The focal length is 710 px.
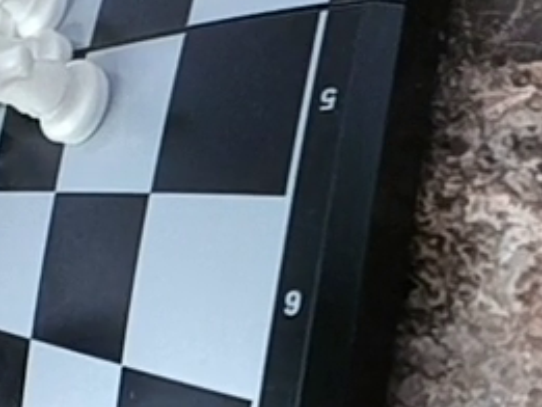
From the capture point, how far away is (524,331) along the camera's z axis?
9.8cm

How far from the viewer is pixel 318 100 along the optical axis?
0.111 meters

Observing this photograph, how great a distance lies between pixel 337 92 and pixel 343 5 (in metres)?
0.016

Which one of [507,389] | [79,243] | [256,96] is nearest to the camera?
[507,389]

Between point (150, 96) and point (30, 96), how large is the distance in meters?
0.025

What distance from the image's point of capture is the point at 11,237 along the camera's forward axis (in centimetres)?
15.8

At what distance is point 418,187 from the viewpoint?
4.46 inches

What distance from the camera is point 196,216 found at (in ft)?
0.397

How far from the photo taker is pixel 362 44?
4.28 inches

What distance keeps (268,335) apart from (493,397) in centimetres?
3.5

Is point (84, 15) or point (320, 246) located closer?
point (320, 246)

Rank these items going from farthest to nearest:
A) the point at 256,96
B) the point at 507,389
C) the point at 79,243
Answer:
the point at 79,243
the point at 256,96
the point at 507,389

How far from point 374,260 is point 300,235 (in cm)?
1.2

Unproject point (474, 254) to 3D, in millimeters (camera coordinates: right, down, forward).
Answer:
(31, 8, 106)

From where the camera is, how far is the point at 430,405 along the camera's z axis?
0.104 m

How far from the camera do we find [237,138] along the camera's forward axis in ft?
0.391

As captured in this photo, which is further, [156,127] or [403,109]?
[156,127]

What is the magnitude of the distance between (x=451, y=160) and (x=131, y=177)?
0.196ft

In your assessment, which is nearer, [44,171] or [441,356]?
[441,356]

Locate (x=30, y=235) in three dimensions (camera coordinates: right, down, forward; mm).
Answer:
(-54, 6, 153)

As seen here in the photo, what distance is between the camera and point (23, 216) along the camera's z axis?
0.156m

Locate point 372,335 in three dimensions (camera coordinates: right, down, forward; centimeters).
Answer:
(1.6, 2.0, 10.8)
